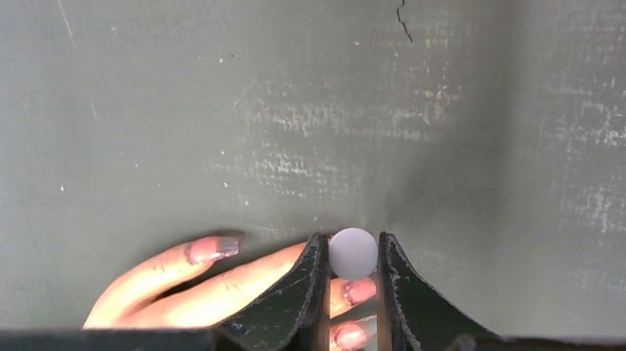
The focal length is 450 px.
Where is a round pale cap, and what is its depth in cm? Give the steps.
Location: (353, 252)
Edges: (353, 228), (353, 280)
Size in the image = 280 - 228 = 52 px
Physical size ~ 1.6 cm
Distance = focal length * physical size / size in the image = 450 * 1.6 / 52 = 13.8 cm
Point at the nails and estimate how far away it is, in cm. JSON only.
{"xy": [359, 291], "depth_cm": 17.5}
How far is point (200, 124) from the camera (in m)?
0.191
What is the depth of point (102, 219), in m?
0.231
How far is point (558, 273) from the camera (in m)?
0.159
